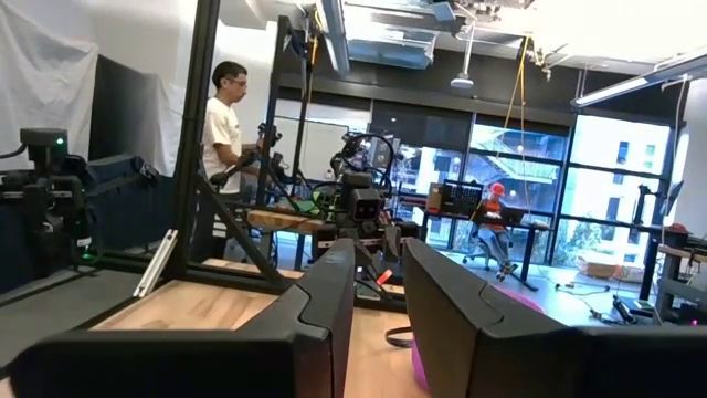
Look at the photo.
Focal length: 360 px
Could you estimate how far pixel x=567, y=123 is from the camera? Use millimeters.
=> 4526 mm
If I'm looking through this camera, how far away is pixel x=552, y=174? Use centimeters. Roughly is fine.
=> 459 cm
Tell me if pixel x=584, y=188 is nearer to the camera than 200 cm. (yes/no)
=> no
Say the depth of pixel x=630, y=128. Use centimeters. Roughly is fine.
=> 444 cm
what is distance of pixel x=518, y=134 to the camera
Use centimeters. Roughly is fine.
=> 462 cm
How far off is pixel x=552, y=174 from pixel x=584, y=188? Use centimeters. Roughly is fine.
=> 43 cm
